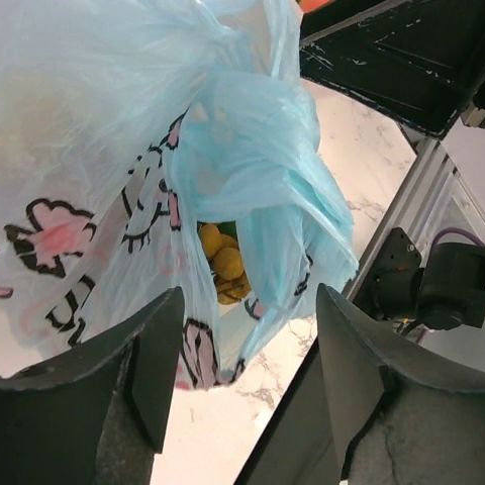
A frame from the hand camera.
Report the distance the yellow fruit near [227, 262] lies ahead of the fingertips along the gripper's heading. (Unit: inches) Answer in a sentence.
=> The remaining forward travel before the fingers are even with the yellow fruit near [227, 262] is 3.6 in.
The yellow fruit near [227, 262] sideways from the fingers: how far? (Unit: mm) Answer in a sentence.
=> Laterally, the yellow fruit near [227, 262] lies away from the gripper tips by 16 mm left.
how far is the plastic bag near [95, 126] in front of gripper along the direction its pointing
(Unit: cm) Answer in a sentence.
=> To be level with the plastic bag near [95, 126], the gripper must still advance 6.3 cm.
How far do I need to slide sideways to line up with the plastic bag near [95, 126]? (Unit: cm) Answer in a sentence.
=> The arm's lateral step to align the jaws with the plastic bag near [95, 126] is 6.4 cm left.
